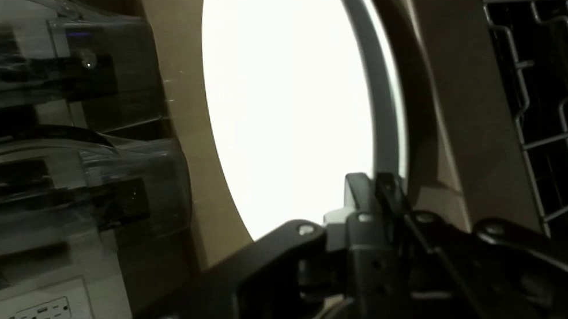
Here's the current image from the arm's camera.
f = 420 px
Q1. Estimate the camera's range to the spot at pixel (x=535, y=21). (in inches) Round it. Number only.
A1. 13

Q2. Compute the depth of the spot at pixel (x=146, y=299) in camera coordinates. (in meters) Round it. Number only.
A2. 0.69

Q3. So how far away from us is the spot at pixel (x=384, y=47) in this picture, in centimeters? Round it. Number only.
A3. 16

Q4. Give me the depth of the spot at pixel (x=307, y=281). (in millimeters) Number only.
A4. 121

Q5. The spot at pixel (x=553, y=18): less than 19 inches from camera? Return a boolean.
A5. True

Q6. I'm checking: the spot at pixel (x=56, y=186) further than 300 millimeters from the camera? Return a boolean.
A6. True

